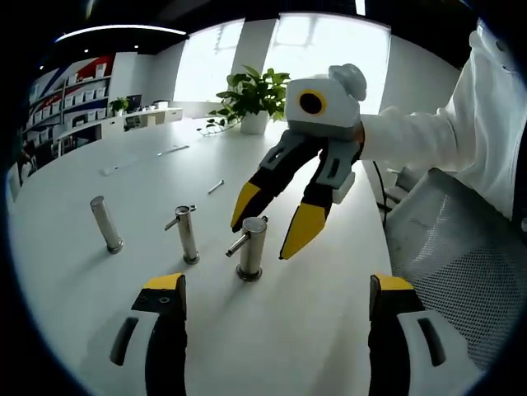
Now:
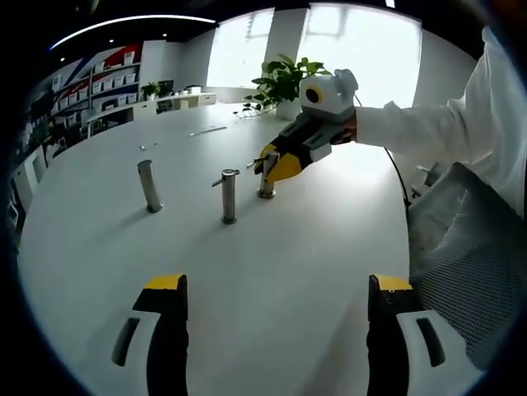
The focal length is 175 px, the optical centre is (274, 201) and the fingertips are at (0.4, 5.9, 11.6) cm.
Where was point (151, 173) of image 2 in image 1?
[105, 211]
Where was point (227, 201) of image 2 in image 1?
[186, 241]
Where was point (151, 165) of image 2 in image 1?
[104, 202]
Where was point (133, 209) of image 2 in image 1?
[93, 251]
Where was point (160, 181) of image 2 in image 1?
[118, 217]
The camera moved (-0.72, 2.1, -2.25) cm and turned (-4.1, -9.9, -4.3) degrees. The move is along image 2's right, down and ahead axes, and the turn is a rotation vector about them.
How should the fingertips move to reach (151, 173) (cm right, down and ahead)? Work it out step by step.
Match in image 1: (105, 211)
Lens distortion: too large to triangulate
Depth by eye ≈ 16.7 cm
Right of the camera ≈ -14.5 cm
Down from the camera ≈ -3.3 cm
Offset = (right, down, depth) − fingertips = (-14.5, -3.3, 16.7) − (0.4, 5.9, 11.6) = (-14.9, -9.2, 5.1) cm
Between the fingers? no
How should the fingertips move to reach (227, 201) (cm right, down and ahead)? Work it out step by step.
Match in image 1: (186, 241)
Lens distortion: too large to triangulate
Depth by eye ≈ 18.3 cm
Right of the camera = (x − centre x) × depth ÷ focal length = (227 − 274) × 18.3 ÷ 175 = -4.9 cm
Down from the camera = (y − centre y) × depth ÷ focal length = (201 − 201) × 18.3 ÷ 175 = 0.0 cm
Offset = (right, down, depth) − fingertips = (-4.9, 0.0, 18.3) − (0.4, 5.9, 11.6) = (-5.3, -5.9, 6.7) cm
Between the fingers? no
